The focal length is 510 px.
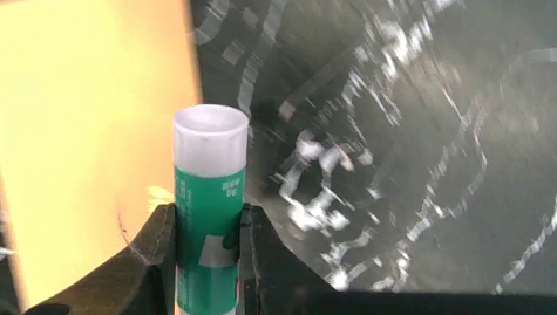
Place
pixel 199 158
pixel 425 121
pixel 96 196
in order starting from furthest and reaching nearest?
pixel 96 196, pixel 425 121, pixel 199 158

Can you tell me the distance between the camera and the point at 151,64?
0.729 feet

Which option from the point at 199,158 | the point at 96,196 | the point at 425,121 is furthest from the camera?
the point at 96,196

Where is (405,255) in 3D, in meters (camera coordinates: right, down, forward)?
(0.055, 0.043, 0.228)

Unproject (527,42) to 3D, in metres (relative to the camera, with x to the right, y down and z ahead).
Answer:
(0.096, -0.045, 0.206)

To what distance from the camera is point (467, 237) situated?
0.224 meters

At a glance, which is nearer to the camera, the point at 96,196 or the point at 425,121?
the point at 425,121

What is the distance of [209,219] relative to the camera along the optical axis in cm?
13.1

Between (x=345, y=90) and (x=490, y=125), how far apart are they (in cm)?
6.0

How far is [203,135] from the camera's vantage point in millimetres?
120

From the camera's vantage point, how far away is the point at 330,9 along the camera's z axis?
0.694 ft

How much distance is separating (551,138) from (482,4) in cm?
6.1

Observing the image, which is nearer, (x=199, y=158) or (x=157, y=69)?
(x=199, y=158)

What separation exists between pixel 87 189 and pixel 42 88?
0.170ft

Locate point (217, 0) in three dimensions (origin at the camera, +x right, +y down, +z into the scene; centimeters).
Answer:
(-2.6, -6.7, 21.6)

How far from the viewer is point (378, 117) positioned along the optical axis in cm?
21.8

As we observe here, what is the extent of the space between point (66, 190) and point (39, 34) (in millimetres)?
74

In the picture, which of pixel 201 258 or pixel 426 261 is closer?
pixel 201 258

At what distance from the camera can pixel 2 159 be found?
24.1 cm

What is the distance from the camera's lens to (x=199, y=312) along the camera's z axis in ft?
0.475

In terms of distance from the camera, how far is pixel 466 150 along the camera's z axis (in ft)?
0.711

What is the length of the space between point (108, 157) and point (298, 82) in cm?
9.5

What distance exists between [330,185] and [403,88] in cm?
5.2
